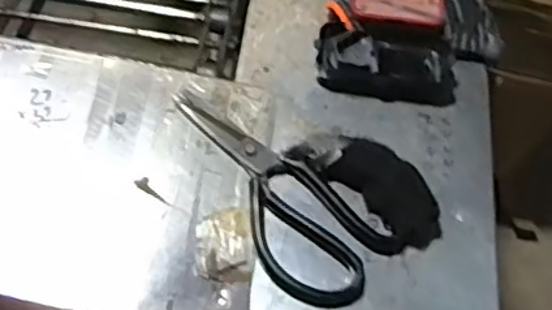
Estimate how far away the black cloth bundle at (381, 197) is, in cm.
54.9
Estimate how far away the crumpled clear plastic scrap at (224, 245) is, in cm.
52.7
